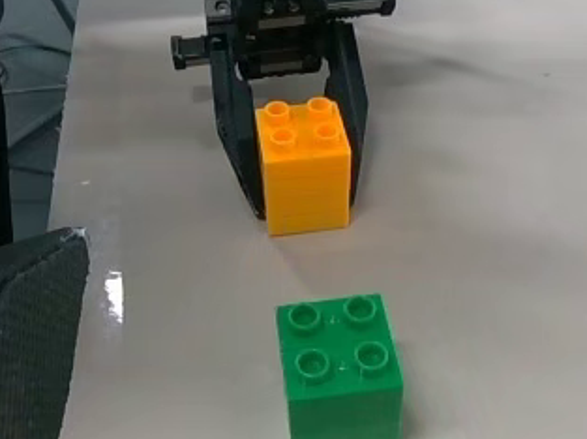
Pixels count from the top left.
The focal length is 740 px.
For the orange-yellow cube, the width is 3 centimeters.
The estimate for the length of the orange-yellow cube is 4 centimeters.
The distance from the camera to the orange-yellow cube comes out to 26 centimeters.
